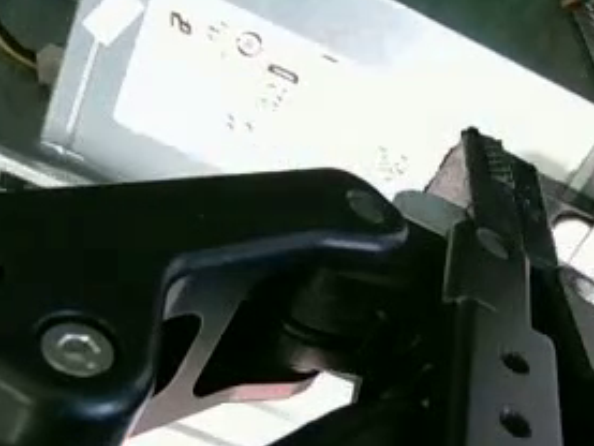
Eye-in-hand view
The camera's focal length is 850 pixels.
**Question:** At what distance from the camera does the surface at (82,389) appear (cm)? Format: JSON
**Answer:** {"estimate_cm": 7.4}

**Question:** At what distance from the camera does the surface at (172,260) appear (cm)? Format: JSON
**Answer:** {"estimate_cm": 9.2}

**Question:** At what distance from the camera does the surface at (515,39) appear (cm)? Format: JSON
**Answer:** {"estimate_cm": 21.9}

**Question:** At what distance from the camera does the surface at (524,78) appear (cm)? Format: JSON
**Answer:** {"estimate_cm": 20.4}

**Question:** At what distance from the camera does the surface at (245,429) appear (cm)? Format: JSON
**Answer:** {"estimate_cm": 48.7}

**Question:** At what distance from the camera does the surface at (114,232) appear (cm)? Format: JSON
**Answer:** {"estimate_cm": 9.3}

